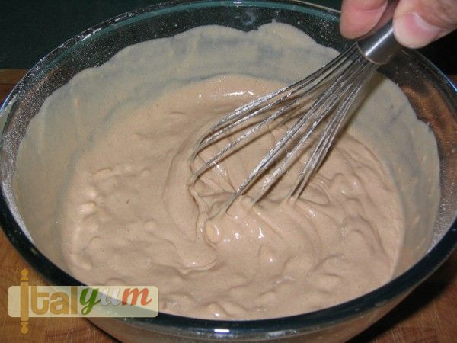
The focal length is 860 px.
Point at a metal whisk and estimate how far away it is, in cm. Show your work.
Pixel: (311, 110)
Edges: (189, 181), (396, 41)
Apparent size = sqrt((396 - 189)^2 + (181 - 41)^2) = 250 px
Physical size ≈ 12.5 cm
Distance = focal length * physical size / apparent size = 860 * 12.5 / 250 = 43.0 cm
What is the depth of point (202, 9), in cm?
48.8
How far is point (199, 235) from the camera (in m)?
0.429
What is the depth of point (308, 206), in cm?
43.6
